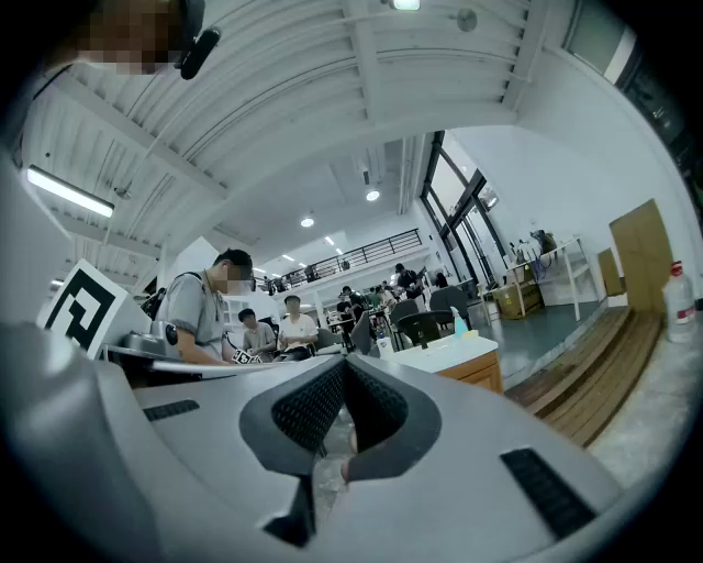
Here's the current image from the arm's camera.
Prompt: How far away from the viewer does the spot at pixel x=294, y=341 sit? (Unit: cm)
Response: 179.5 centimetres.

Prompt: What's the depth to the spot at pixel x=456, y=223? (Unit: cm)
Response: 430.4 centimetres.

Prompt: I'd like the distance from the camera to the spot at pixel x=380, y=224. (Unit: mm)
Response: 6638 millimetres.

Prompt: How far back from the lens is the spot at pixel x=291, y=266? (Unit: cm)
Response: 701.7 centimetres.

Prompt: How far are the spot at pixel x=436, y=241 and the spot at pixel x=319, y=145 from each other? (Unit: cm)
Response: 539.7 centimetres.

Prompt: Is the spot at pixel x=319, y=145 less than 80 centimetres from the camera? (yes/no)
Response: No.

